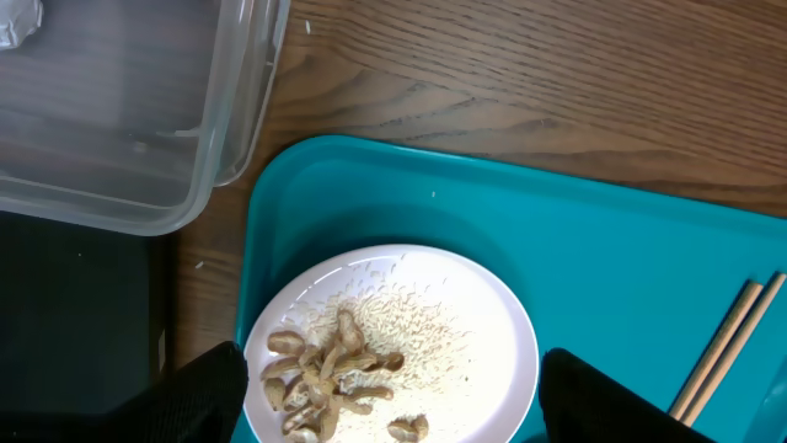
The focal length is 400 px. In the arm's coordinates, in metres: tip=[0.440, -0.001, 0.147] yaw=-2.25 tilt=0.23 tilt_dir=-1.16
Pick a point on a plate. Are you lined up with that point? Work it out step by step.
Plate: at (449, 282)
Spot straight below the gripper: (367, 215)
Error right in the picture ≈ 0.050 m
Error up in the picture ≈ -0.039 m
Picture right, in the arm's axes = (cos(yaw), sin(yaw)) = (cos(-2.25), sin(-2.25)) = (-0.628, -0.778)
Picture up, in the arm's axes = (-sin(yaw), cos(yaw)) = (0.778, -0.628)
Move = error right × picture right + error up × picture up = 0.050 × (-0.628, -0.778) + (-0.039) × (0.778, -0.628) = (-0.062, -0.014) m
Target = tip + move = (0.440, -0.001) + (-0.062, -0.014) = (0.378, -0.015) m
Length of the move = √((-0.062)² + (-0.014)²) = 0.064 m
Lined up (within 0.02 m)? 0.064 ≥ 0.02, so no
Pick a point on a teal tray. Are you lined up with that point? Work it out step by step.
Teal tray: at (624, 262)
Spot straight below the gripper: (367, 215)
Error right in the picture ≈ 0.171 m
Error up in the picture ≈ -0.034 m
Picture right, in the arm's axes = (cos(yaw), sin(yaw)) = (cos(-2.25), sin(-2.25)) = (-0.628, -0.778)
Picture up, in the arm's axes = (-sin(yaw), cos(yaw)) = (0.778, -0.628)
Move = error right × picture right + error up × picture up = 0.171 × (-0.628, -0.778) + (-0.034) × (0.778, -0.628) = (-0.134, -0.112) m
Target = tip + move = (0.440, -0.001) + (-0.134, -0.112) = (0.306, -0.113) m
Length of the move = √((-0.134)² + (-0.112)²) = 0.175 m
Lined up (within 0.02 m)? 0.175 ≥ 0.02, so no
